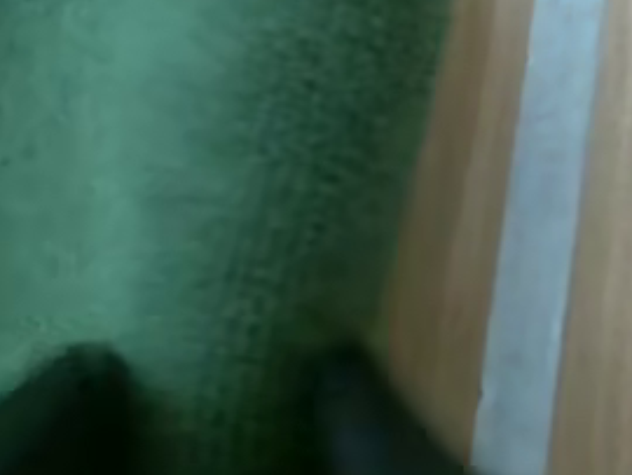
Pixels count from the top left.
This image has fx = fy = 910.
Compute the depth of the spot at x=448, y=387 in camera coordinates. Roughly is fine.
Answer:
I'd say 0.15 meters.
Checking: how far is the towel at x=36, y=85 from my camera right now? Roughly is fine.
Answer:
I'd estimate 0.14 meters.
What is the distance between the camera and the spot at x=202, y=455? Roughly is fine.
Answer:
The depth is 0.11 meters.
